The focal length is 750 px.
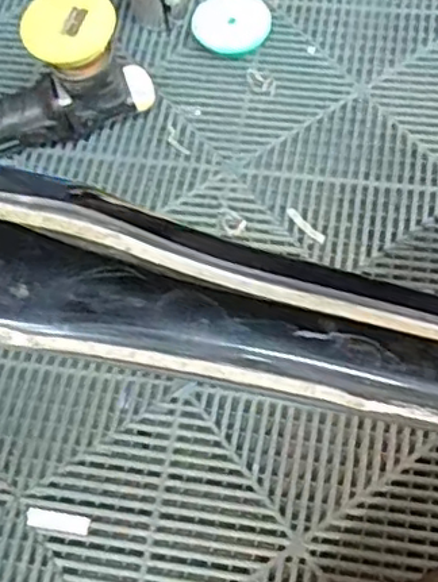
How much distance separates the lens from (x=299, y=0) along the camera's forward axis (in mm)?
1015

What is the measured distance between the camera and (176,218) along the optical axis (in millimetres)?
869

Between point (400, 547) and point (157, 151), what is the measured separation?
0.532m

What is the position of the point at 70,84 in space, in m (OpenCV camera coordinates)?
(-0.165, -0.230, 0.871)

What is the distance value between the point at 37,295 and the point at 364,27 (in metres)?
0.840

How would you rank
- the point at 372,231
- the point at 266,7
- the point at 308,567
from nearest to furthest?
the point at 308,567
the point at 372,231
the point at 266,7

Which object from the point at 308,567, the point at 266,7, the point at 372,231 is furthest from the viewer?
the point at 266,7

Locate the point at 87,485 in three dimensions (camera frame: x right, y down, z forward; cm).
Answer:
(-12.9, 19.3, 73.6)

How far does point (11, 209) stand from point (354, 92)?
2.528ft

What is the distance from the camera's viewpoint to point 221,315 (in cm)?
27.4

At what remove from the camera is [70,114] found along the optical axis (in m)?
0.890

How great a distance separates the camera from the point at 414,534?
2.234ft

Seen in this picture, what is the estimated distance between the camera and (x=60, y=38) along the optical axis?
82.2 centimetres

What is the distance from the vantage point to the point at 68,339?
10.11 inches

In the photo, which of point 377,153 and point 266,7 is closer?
point 377,153

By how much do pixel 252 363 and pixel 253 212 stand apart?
0.610 metres

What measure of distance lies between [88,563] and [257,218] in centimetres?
41.4

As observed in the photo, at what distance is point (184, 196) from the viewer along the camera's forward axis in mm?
886

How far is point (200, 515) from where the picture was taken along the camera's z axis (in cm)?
71.2

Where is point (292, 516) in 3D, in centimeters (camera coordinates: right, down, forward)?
(7.1, 21.7, 70.3)

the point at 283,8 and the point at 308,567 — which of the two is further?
the point at 283,8

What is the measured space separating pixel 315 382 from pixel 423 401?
0.144 ft

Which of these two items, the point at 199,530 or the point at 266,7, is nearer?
the point at 199,530
